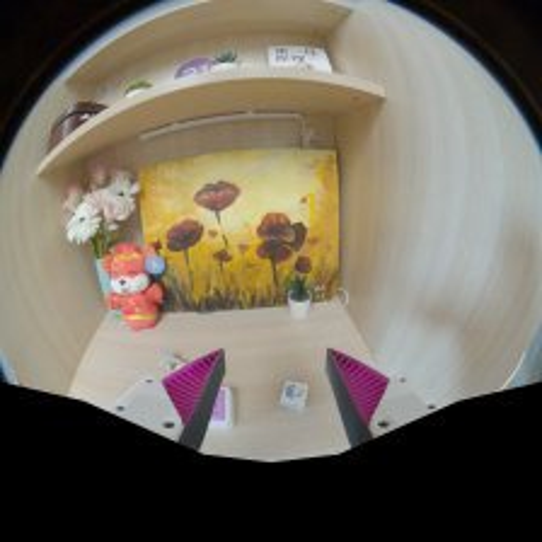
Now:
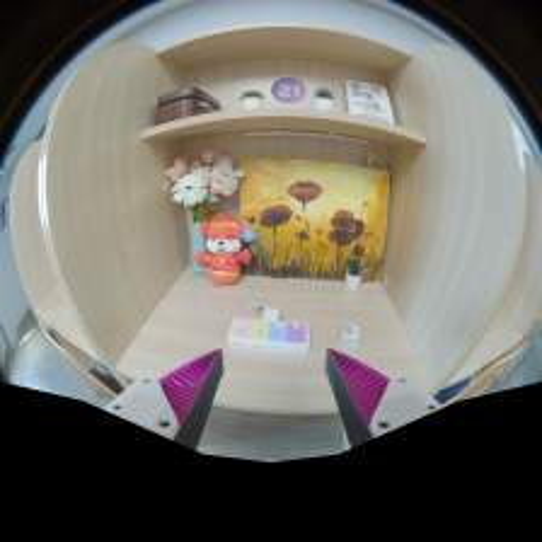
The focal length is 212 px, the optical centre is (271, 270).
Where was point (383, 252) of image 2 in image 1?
[338, 262]
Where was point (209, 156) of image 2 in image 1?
[100, 175]
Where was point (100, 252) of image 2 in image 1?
[12, 318]
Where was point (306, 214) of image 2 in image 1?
[221, 226]
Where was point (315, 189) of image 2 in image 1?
[231, 191]
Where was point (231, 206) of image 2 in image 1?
[137, 231]
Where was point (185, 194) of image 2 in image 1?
[76, 230]
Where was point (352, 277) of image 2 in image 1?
[296, 303]
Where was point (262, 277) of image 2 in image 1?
[184, 313]
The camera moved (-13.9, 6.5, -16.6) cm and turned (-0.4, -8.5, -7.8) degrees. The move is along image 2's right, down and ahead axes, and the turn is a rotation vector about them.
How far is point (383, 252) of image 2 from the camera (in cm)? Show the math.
Same point in image 1: (338, 262)
Lens distortion: too large to triangulate
Estimated depth ≈ 67.7 cm
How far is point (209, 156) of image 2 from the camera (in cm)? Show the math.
Same point in image 1: (100, 175)
Lens distortion: too large to triangulate
Estimated depth ≈ 56.5 cm
